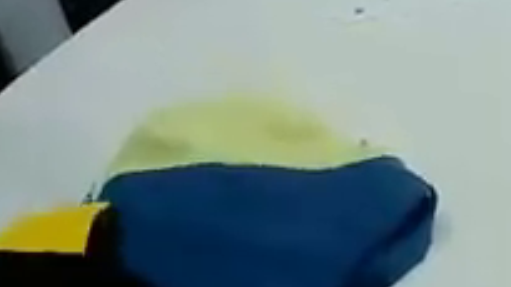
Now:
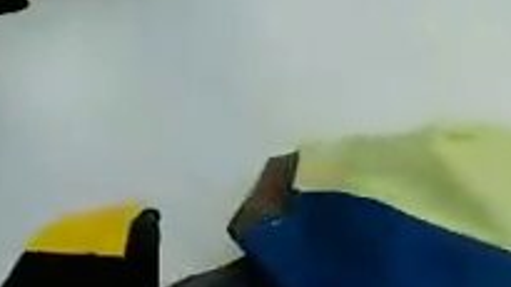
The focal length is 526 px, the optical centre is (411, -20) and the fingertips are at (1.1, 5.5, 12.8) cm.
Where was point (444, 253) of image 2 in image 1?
[160, 183]
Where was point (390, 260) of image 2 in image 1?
[129, 201]
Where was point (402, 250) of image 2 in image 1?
[134, 192]
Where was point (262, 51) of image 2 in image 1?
[67, 139]
